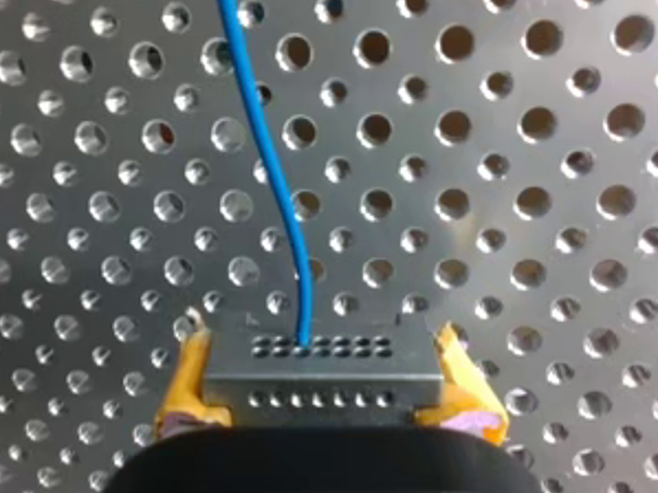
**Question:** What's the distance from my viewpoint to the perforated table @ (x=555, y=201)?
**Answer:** The camera is 17.4 cm from the perforated table @ (x=555, y=201).

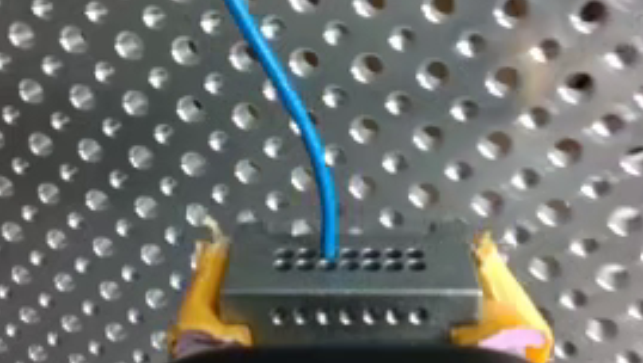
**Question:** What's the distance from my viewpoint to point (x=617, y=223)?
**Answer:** The camera is 21.5 cm from point (x=617, y=223).

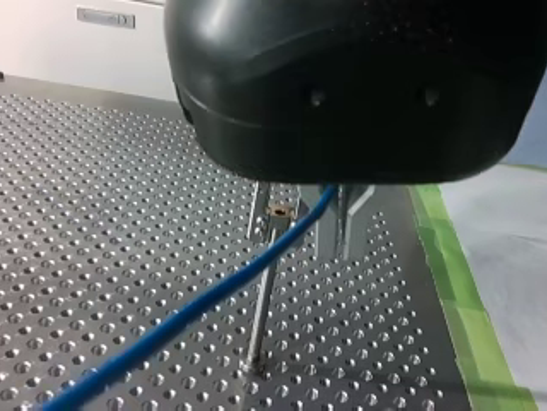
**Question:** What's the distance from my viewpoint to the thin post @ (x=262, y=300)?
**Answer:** The camera is 31.9 cm from the thin post @ (x=262, y=300).

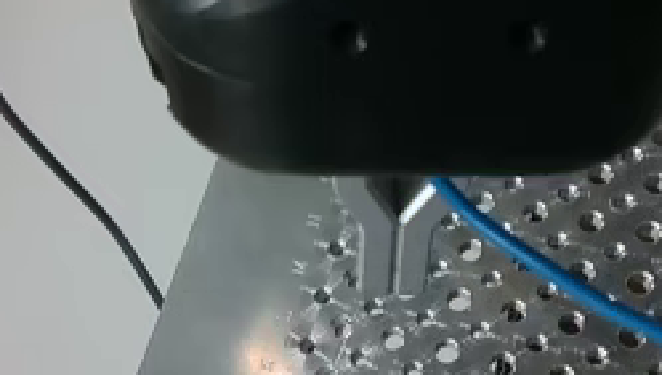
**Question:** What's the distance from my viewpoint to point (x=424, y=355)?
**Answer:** The camera is 28.9 cm from point (x=424, y=355).

